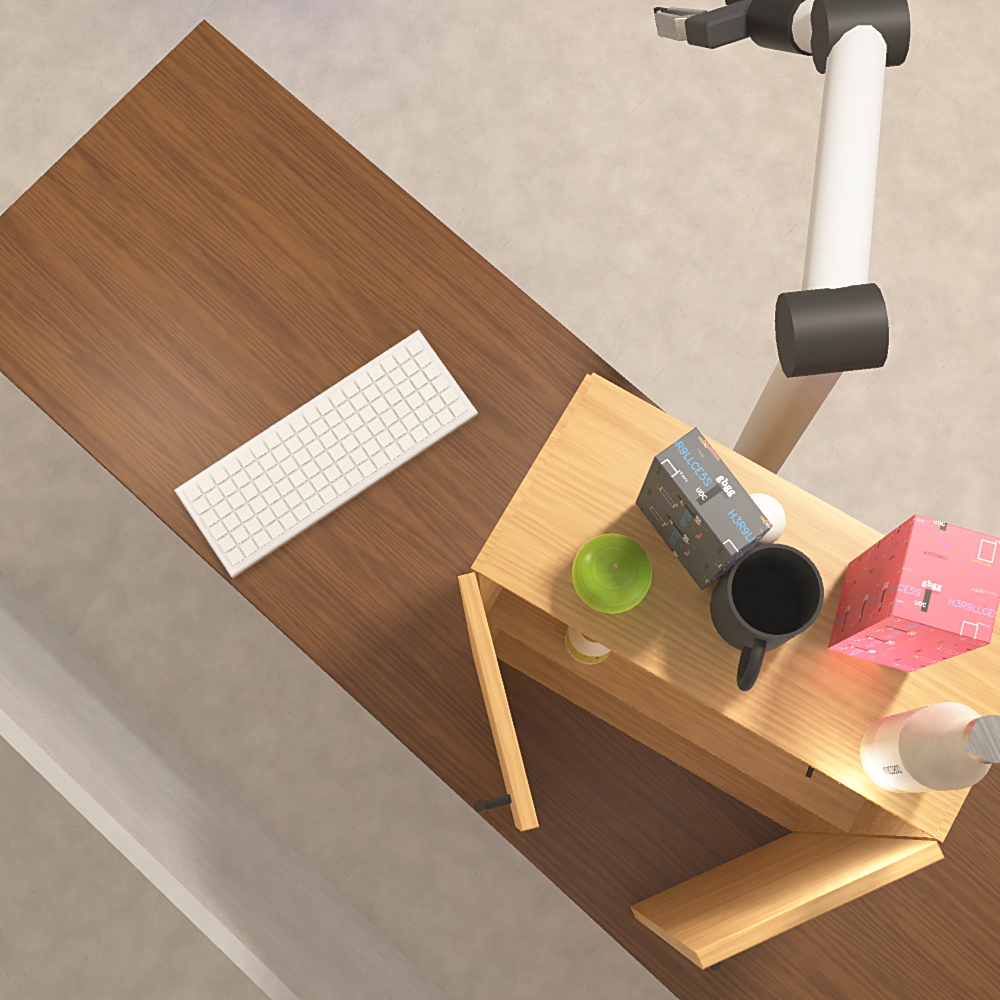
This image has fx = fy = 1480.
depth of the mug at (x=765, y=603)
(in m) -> 1.175
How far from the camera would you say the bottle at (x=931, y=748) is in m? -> 0.994
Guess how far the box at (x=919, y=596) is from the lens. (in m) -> 0.982
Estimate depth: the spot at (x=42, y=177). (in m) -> 1.893
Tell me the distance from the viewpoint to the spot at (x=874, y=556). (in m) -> 1.089
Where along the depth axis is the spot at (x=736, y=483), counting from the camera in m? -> 1.038
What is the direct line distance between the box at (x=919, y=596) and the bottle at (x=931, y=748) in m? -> 0.104
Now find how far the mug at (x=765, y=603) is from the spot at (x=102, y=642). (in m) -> 1.741
